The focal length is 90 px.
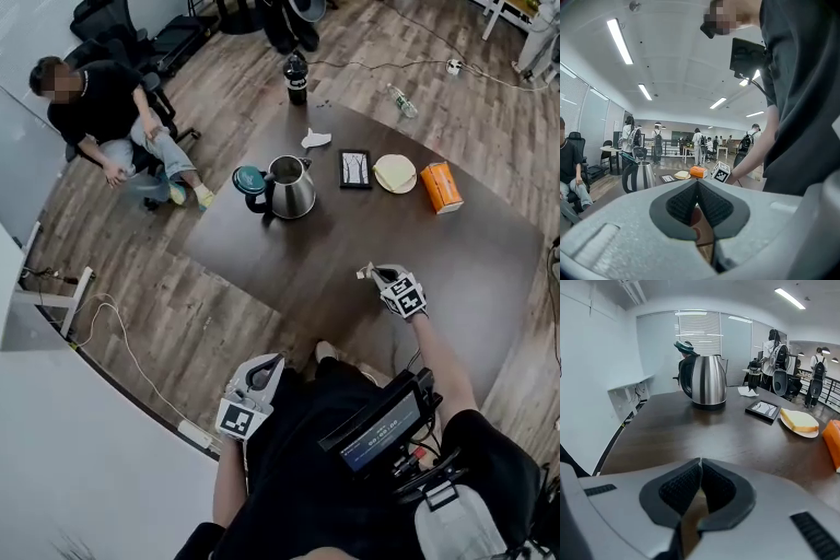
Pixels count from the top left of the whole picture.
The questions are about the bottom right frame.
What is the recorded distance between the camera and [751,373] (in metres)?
0.579

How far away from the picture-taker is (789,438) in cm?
21.7

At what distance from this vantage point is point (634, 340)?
5.526 feet

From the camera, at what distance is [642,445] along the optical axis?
243 millimetres

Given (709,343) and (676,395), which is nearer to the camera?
(676,395)

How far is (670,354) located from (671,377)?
0.629 m

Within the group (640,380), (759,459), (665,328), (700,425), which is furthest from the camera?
(665,328)

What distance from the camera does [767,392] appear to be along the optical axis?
54.0cm

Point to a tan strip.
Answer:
[691,515]

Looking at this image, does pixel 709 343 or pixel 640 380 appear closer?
pixel 640 380

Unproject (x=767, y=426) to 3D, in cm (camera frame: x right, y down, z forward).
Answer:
(22.1, 2.5, 27.2)

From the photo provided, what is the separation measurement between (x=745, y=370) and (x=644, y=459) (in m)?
2.711

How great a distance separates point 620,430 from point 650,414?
5.745 ft

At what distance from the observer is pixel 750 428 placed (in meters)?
0.275

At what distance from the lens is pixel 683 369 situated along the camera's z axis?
1.263ft

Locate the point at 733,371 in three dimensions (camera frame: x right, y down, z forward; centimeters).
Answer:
(104.9, -149.8, 268.3)

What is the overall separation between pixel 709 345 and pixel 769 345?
5.205 ft

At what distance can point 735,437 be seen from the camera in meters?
0.253
